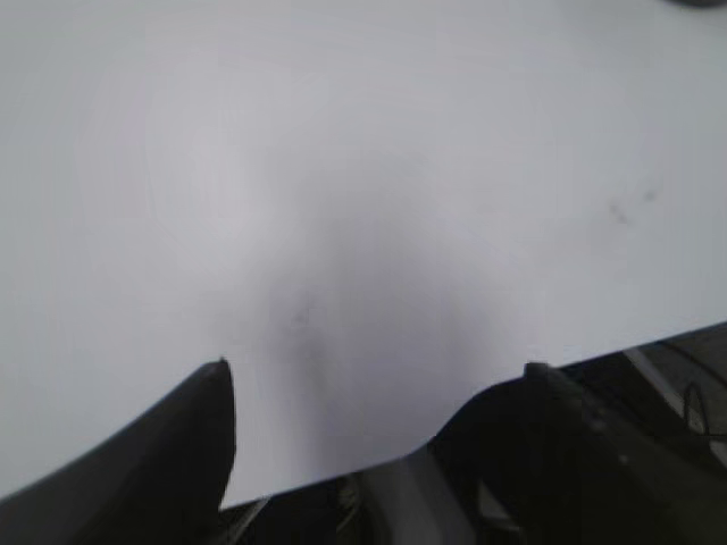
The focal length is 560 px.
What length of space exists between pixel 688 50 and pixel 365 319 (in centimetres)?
19.3

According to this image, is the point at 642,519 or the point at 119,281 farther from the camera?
the point at 119,281

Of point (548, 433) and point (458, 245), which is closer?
point (548, 433)

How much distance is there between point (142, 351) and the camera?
244 mm

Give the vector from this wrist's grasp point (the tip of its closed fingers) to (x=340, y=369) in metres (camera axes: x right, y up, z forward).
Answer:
(-0.014, -0.018, 0.129)

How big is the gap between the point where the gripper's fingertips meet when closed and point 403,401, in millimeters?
138

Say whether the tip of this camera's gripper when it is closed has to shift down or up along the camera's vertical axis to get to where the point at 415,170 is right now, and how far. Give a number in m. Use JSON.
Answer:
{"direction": "up", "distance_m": 0.071}

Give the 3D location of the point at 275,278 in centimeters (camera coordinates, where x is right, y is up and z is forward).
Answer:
(-4.0, -1.0, 24.5)

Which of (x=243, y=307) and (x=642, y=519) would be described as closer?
(x=642, y=519)

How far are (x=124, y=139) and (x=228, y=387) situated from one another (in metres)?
0.162

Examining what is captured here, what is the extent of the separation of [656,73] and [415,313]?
0.510 feet

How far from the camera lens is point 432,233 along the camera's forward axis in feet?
0.823

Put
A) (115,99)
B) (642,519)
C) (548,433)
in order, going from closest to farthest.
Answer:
(642,519) → (548,433) → (115,99)

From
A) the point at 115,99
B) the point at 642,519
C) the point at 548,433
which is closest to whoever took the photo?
the point at 642,519

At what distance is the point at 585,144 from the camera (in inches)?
10.08

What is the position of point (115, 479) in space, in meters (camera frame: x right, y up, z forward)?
(-0.033, -0.030, 0.075)

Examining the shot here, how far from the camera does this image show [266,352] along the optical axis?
24.7 cm

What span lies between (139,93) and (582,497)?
0.732 feet

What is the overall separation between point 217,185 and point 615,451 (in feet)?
0.658

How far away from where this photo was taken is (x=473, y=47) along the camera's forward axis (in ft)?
0.826

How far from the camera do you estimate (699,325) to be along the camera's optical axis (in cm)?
26.5

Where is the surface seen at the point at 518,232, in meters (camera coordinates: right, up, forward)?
(0.070, 0.011, 0.257)

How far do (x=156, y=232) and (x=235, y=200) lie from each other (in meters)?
0.036

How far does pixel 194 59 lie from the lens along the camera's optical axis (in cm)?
24.0

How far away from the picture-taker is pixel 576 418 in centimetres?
9.4

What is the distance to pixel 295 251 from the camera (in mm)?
246

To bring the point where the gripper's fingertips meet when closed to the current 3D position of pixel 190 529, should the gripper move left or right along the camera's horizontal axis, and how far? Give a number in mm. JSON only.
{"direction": "left", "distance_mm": 32}
